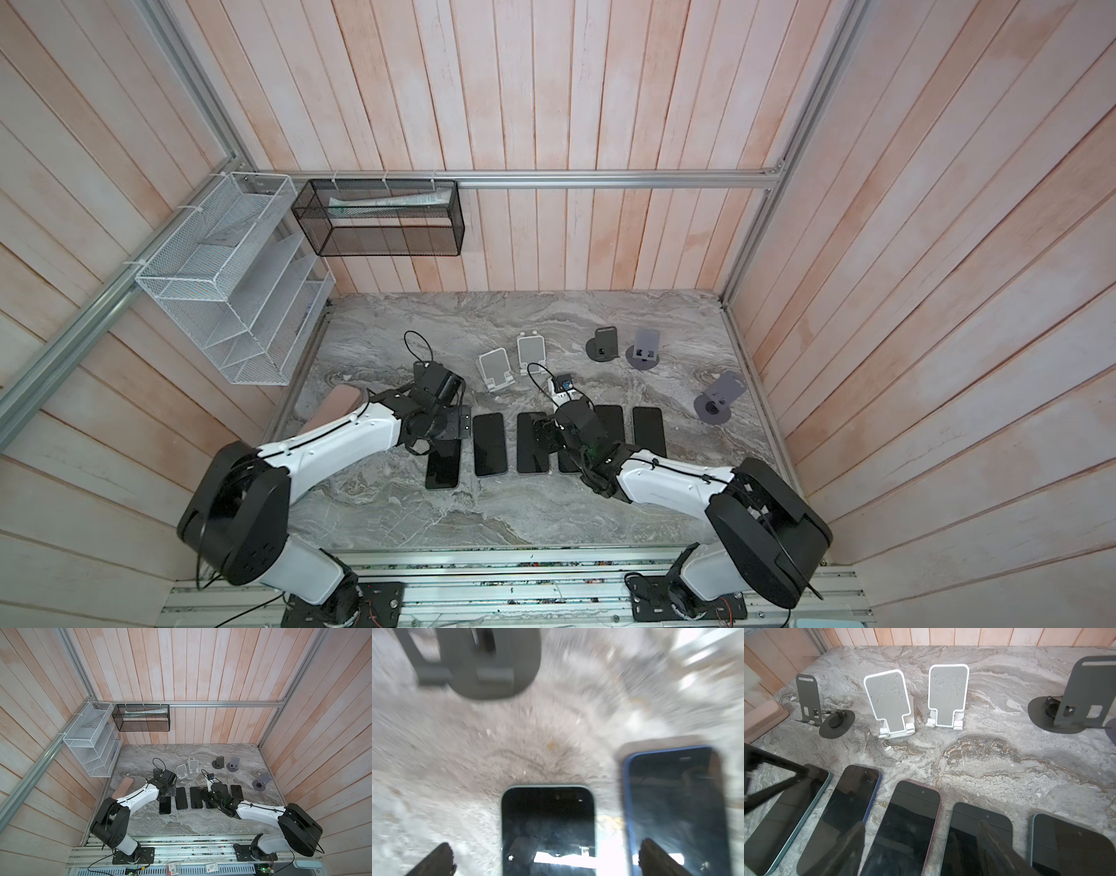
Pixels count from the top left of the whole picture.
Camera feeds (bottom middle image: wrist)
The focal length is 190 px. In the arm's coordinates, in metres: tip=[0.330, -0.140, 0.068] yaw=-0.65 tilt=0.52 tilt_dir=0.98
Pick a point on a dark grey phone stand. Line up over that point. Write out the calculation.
Dark grey phone stand: at (467, 640)
Spot straight below the gripper: (546, 816)
Offset right in the picture ≈ -0.036 m
Offset up in the picture ≈ 0.097 m
Picture right, in the arm's axes = (cos(yaw), sin(yaw)) = (cos(-0.65), sin(-0.65)) = (0.796, -0.605)
Picture up, in the arm's axes = (-sin(yaw), cos(yaw)) = (0.605, 0.796)
Move = offset right × picture right + offset up × picture up = -0.036 × (0.796, -0.605) + 0.097 × (0.605, 0.796) = (0.030, 0.099) m
Target = tip + move = (0.330, -0.140) + (0.030, 0.099) = (0.360, -0.041) m
Distance to move = √(0.030² + 0.099²) = 0.103 m
Already lined up (within 0.02 m)? 0.103 ≥ 0.02, so no
